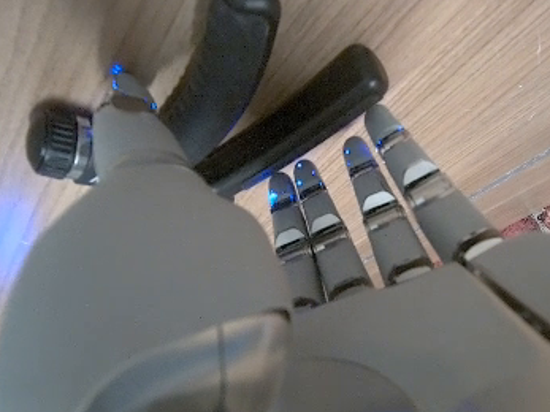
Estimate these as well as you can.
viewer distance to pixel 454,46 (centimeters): 16.4
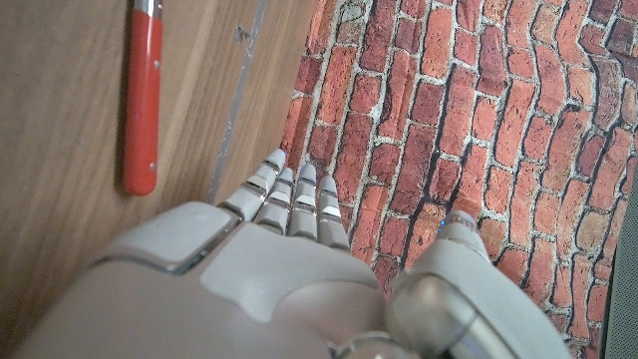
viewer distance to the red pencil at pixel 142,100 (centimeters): 11.3
